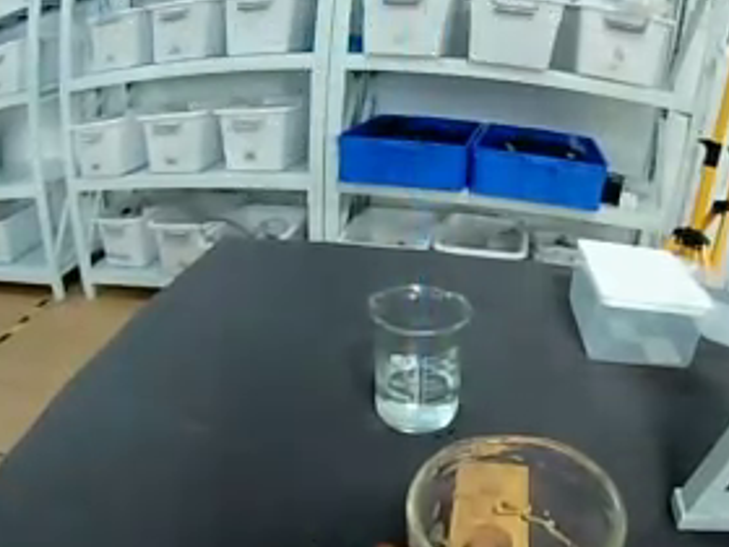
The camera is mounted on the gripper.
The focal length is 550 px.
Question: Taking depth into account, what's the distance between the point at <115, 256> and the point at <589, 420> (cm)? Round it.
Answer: 234cm

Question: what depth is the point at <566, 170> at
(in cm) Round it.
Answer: 157cm

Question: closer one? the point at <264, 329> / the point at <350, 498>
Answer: the point at <350, 498>

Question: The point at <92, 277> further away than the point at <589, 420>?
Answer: yes

